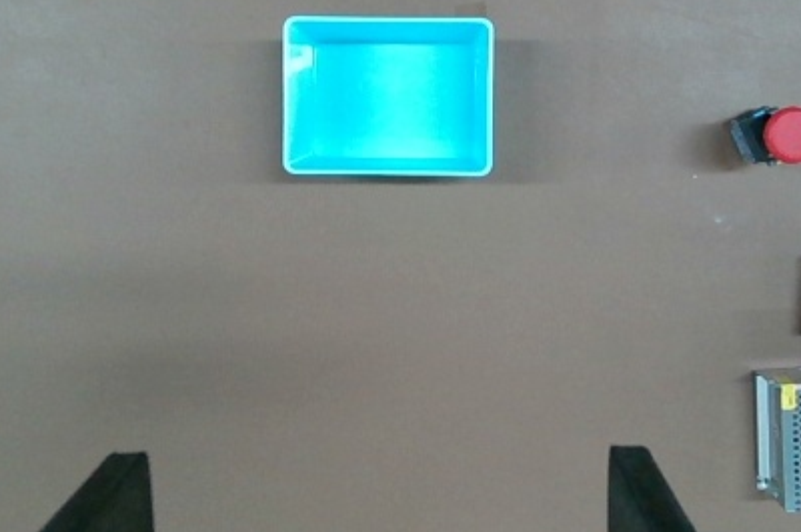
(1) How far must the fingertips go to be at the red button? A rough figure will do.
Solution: 45 cm.
